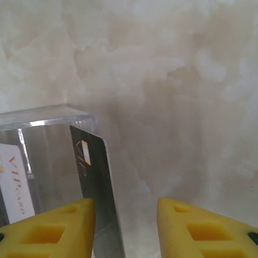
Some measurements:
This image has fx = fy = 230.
fingertip distance (the white card at (12, 184)): 6.0 centimeters
